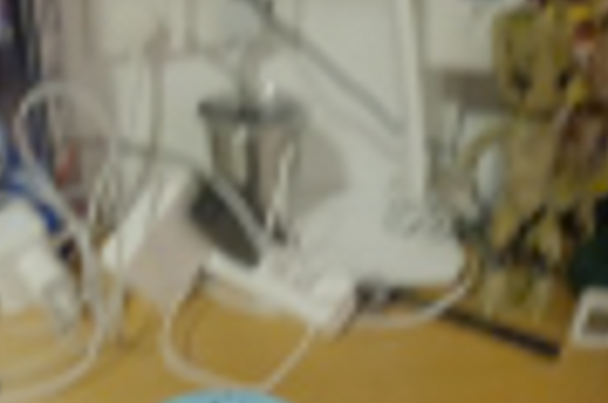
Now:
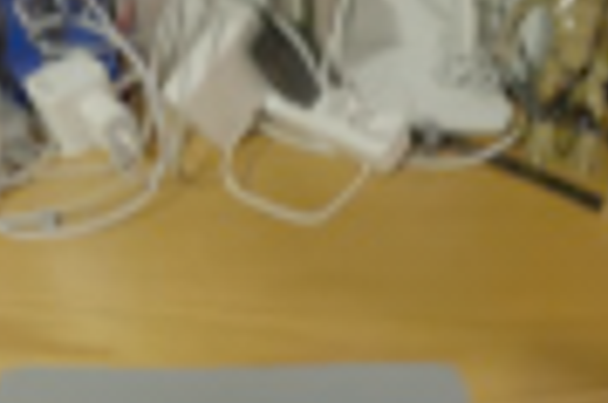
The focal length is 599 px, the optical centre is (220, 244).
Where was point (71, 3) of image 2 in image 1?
[9, 155]
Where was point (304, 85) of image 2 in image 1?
[245, 247]
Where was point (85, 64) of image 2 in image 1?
[24, 218]
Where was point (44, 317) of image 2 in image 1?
out of view
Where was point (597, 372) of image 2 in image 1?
out of view
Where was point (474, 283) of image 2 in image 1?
out of view
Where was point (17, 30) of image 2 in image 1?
out of view
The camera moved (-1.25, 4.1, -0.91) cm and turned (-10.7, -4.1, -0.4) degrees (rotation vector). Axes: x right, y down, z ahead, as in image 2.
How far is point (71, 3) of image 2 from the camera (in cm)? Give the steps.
Same point in image 1: (9, 155)
Lens distortion: too large to triangulate
Depth by eye ≈ 47.3 cm
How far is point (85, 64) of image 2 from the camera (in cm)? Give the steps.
Same point in image 1: (24, 218)
Lens distortion: too large to triangulate
Depth by eye ≈ 48.5 cm
